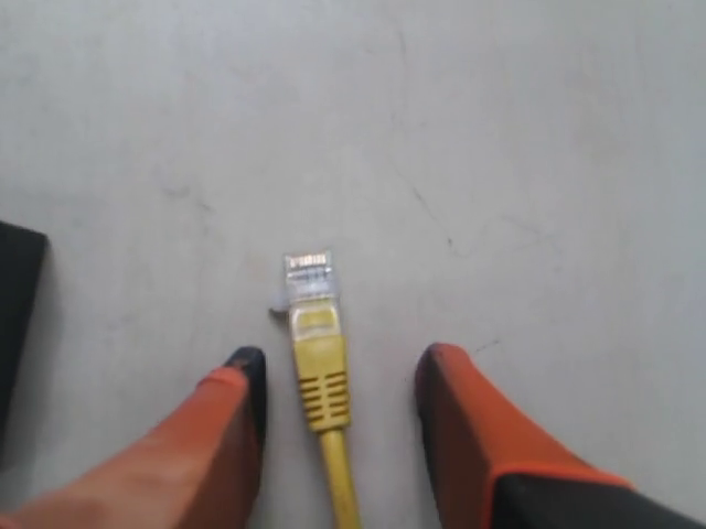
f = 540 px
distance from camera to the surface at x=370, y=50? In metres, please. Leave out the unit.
0.143

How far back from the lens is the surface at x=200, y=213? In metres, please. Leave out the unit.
0.130

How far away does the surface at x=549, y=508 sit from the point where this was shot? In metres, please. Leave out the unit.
0.064

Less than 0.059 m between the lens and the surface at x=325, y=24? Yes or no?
No.

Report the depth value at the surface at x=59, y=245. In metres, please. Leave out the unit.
0.122

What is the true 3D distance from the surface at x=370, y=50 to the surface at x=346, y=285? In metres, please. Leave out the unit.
0.062

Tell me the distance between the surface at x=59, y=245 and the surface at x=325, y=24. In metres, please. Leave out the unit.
0.084

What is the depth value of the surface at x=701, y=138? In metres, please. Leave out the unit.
0.159

